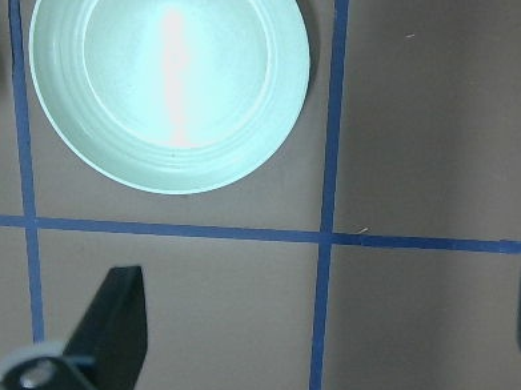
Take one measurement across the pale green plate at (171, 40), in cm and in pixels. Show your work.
True size ~ 19.6 cm
Edges: (29, 54), (308, 54)
Size in pixels = 308 - 29 = 279 px
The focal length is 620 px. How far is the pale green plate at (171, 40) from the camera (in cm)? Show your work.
Distance = focal length * true size / size in pixels = 620 * 19.6 / 279 = 43.6 cm
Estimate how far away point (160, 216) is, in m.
0.496
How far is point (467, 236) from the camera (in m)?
0.490
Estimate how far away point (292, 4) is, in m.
0.426
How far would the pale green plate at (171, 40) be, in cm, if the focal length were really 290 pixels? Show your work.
Distance = focal length * true size / size in pixels = 290 * 19.6 / 279 = 20.4 cm
